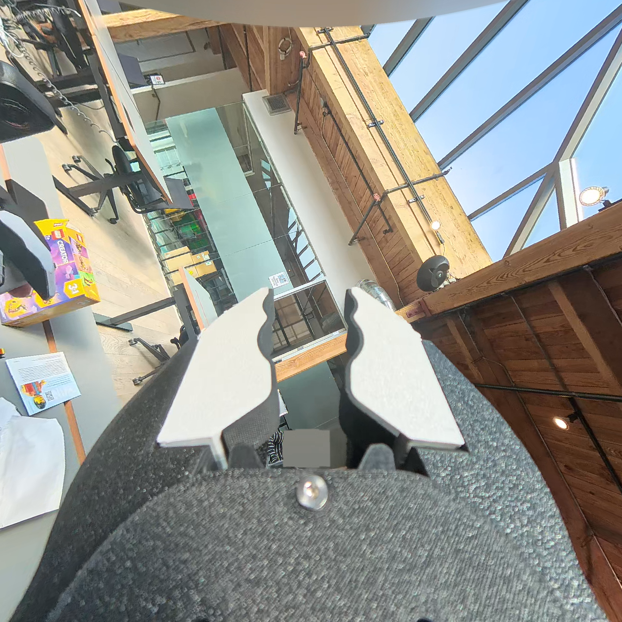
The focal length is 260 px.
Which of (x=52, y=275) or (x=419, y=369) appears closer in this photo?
(x=419, y=369)

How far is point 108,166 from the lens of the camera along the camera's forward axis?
3.63 m

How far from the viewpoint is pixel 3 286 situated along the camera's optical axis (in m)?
0.21

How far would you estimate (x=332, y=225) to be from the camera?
4567 mm

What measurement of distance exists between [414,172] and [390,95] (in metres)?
1.23

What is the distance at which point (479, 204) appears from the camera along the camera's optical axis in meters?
3.44

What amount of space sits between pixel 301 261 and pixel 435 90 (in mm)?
2910

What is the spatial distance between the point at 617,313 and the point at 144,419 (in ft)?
9.36

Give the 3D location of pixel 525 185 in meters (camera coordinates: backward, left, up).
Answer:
(-2.959, -2.430, 1.424)

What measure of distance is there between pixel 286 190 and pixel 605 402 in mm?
4753

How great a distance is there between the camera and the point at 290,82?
191.50 inches

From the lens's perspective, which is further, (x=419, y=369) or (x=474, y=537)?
(x=419, y=369)

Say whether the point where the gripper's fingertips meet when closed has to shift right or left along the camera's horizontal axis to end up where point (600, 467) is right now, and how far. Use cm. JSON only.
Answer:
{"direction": "right", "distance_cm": 264.3}

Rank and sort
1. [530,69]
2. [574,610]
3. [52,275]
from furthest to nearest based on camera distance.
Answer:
[530,69], [52,275], [574,610]

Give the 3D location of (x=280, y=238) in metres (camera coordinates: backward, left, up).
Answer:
(-4.496, 0.527, 1.242)

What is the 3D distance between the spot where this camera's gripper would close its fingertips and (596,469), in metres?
3.79

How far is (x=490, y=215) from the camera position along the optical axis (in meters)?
3.35

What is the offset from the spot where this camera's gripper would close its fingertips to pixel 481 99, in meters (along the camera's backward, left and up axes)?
(-3.017, -2.063, 2.546)

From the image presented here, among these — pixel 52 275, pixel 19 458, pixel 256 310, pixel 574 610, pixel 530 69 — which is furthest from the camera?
pixel 530 69

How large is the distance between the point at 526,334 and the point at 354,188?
130.90 inches

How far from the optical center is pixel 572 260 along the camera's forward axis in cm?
149.5

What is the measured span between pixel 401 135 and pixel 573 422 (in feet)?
12.38

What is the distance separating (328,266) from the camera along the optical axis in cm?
440.5

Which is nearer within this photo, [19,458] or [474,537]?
[474,537]

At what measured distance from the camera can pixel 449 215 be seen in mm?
3321

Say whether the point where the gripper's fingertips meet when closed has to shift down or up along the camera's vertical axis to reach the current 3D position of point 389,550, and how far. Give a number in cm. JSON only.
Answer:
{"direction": "down", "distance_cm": 4.9}

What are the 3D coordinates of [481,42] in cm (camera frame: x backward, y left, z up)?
(-299.5, -195.4, 308.0)
